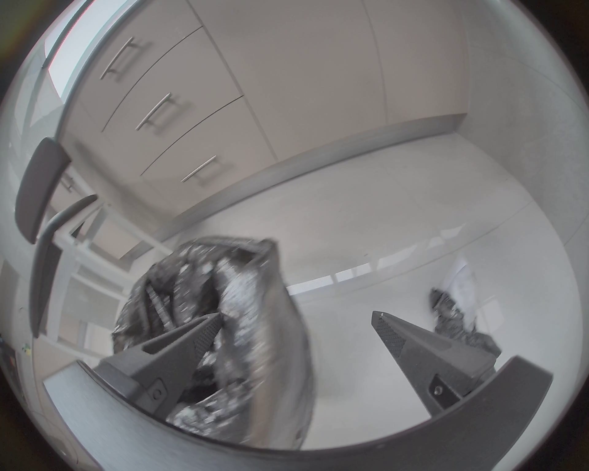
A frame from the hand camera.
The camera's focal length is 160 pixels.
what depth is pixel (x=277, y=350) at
7.9 centimetres
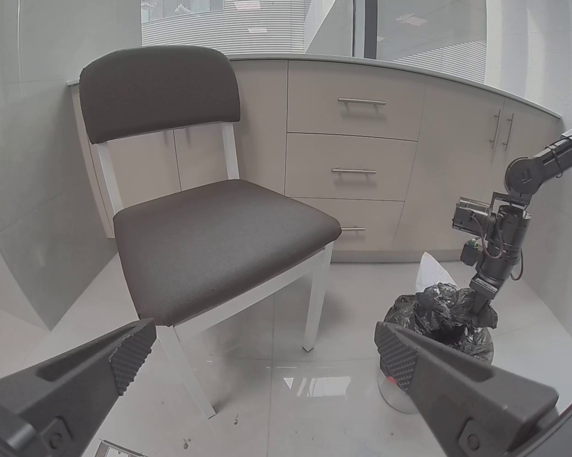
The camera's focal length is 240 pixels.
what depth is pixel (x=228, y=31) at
91.8 centimetres
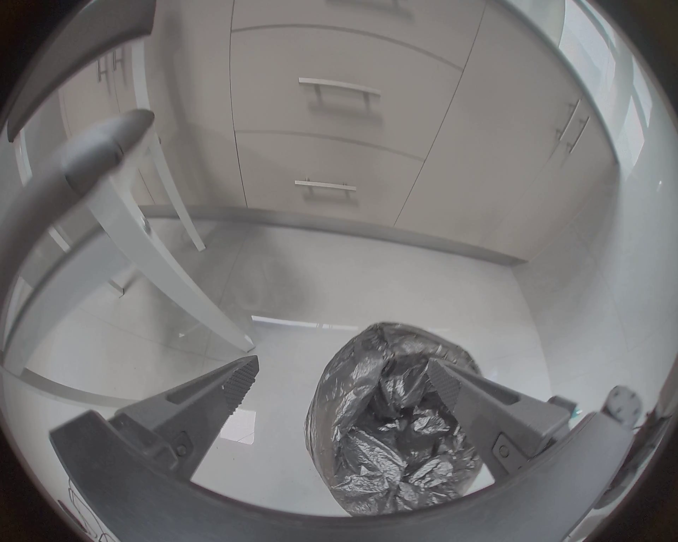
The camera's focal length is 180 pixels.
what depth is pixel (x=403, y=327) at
24.8 centimetres
